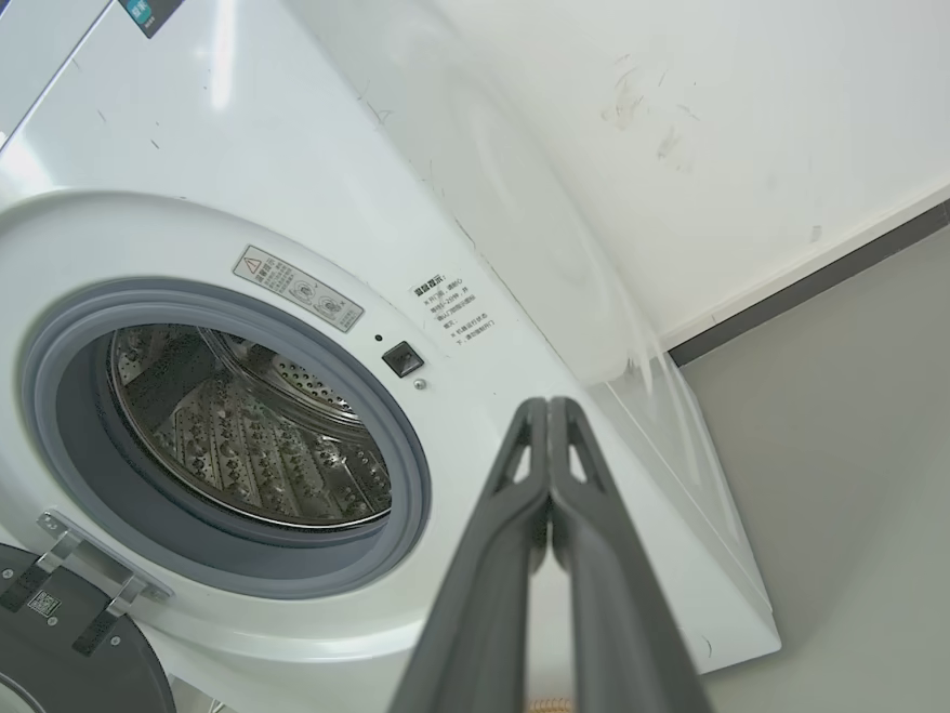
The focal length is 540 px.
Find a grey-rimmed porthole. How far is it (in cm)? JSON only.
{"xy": [225, 436], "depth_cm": 77.0}
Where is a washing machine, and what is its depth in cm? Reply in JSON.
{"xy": [215, 322], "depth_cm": 37.1}
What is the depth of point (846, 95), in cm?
79.7
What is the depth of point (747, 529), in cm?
70.2
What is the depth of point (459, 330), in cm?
34.7
